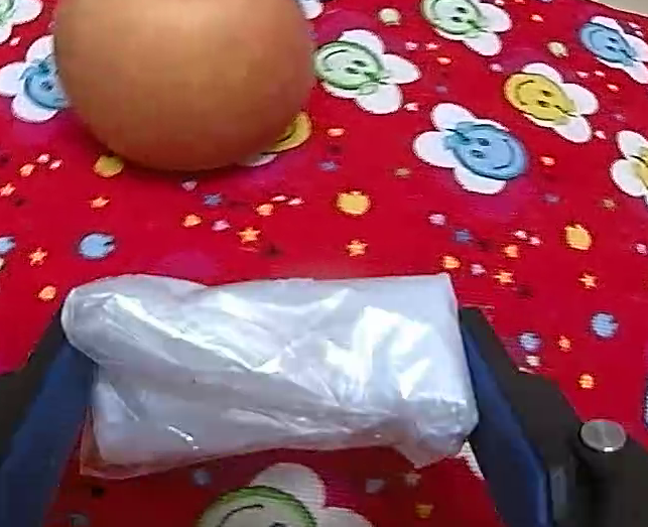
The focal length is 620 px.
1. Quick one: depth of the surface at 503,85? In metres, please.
0.221 m
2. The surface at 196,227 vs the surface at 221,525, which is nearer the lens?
The surface at 221,525
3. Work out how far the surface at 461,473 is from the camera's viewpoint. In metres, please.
0.145 m
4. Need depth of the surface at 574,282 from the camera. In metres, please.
0.178 m
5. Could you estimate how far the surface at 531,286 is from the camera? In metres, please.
0.175 m
